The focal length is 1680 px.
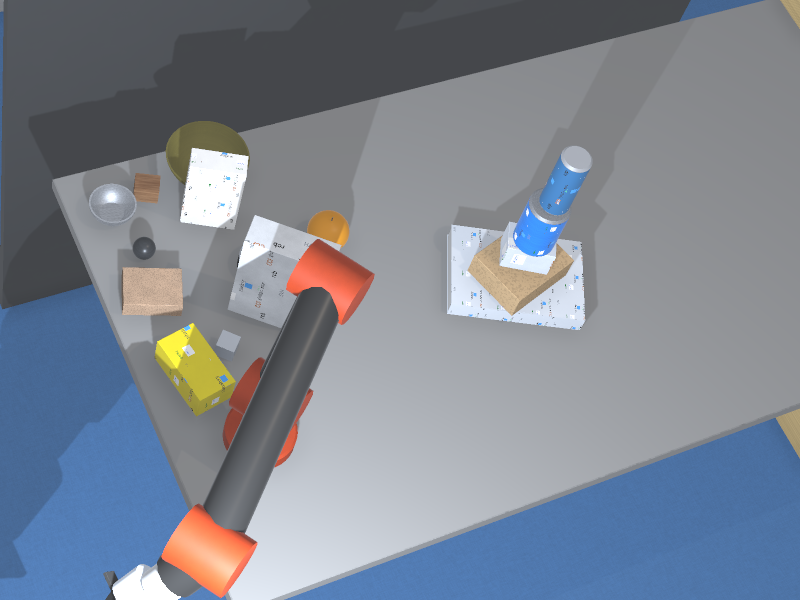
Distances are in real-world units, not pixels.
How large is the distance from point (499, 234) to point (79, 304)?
1144mm

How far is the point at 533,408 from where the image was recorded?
2894 mm

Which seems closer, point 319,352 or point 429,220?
point 319,352

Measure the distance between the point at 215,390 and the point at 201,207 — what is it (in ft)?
1.17

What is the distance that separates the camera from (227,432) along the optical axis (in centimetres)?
271.1

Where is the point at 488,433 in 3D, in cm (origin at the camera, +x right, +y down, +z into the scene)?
(15.0, 22.7, 285.0)

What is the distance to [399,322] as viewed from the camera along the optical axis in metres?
2.93

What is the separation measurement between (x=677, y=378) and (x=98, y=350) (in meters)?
1.35

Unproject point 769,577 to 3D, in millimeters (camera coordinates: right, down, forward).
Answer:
(824, 619, 3743)

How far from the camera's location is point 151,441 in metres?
3.60

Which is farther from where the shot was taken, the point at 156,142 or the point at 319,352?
the point at 156,142

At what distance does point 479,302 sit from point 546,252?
157mm

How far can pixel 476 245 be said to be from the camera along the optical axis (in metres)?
3.00

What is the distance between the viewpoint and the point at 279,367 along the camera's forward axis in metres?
2.42

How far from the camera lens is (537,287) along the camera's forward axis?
291.8 centimetres

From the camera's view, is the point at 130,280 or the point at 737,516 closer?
the point at 130,280

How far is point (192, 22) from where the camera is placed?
3.09 meters
